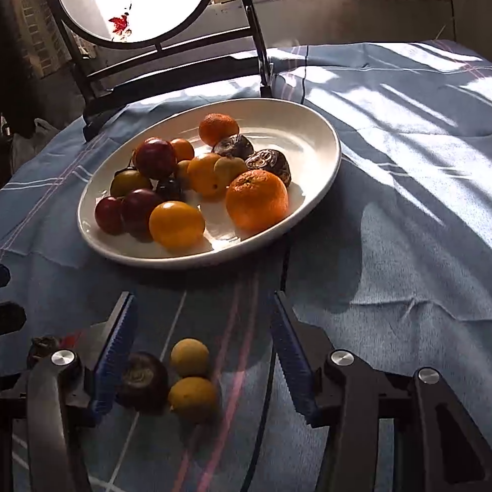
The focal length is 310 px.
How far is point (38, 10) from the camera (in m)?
0.943
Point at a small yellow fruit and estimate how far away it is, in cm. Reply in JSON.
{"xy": [190, 353], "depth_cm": 16.1}
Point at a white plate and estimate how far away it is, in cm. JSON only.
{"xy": [290, 127], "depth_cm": 31.1}
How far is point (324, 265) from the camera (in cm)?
18.9
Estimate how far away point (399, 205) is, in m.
0.212
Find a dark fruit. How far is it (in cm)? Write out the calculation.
Pixel: (109, 208)
Edges: (108, 197), (109, 234)
Span in pixels = √((109 - 108)² + (234 - 197)²) = 37 px
Real span ≈ 3.3 cm
Distance = focal length · real span / span in pixels = 310 · 3.3 / 37 = 27.6 cm
